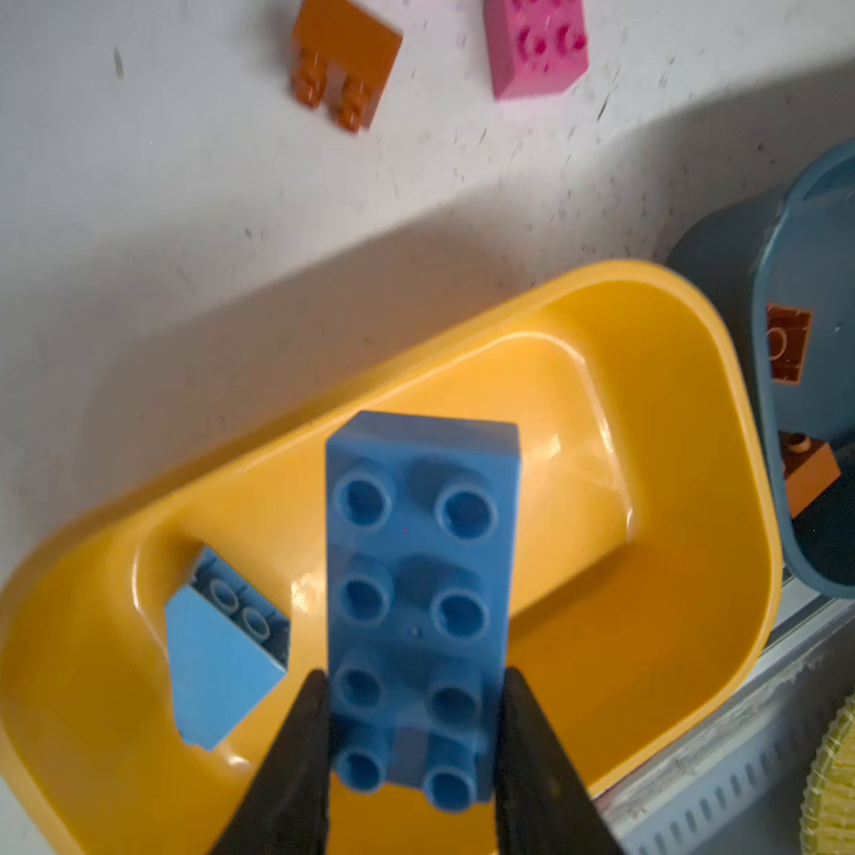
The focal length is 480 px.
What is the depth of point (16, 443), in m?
0.173
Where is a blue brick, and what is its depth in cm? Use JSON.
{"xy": [420, 476], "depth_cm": 7.7}
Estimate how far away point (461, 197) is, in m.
0.199
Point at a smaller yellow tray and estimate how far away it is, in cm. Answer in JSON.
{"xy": [648, 568], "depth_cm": 22.6}
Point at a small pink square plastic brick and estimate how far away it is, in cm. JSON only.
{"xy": [534, 30], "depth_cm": 17.4}
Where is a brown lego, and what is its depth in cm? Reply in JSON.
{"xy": [339, 37], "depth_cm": 15.2}
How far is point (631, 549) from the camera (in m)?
0.235
